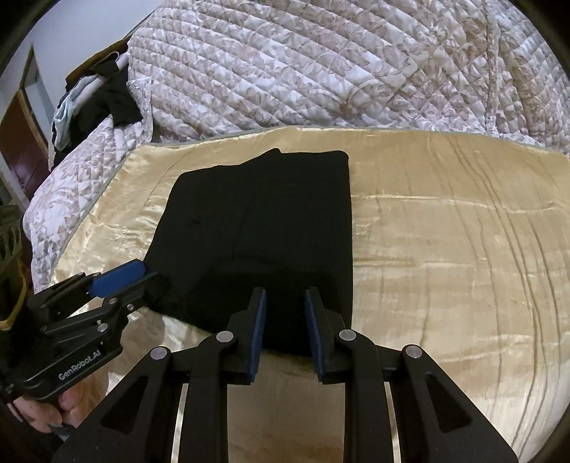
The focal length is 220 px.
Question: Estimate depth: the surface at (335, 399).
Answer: The camera sees the surface at (335, 399) at a depth of 96 millimeters.

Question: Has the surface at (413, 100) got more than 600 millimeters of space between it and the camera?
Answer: No.

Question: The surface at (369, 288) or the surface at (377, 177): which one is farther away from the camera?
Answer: As for the surface at (369, 288) and the surface at (377, 177), the farther away is the surface at (377, 177).

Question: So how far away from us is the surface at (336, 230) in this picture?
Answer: Along the camera's viewing axis, the surface at (336, 230) is 151 millimeters out.

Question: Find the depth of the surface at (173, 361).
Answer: By my estimate, the surface at (173, 361) is 64 millimeters from the camera.

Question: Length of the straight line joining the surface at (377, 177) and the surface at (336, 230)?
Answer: The distance of the surface at (377, 177) from the surface at (336, 230) is about 104 millimeters.

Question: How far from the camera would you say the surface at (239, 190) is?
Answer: The distance between the lens and the surface at (239, 190) is 198 millimeters.

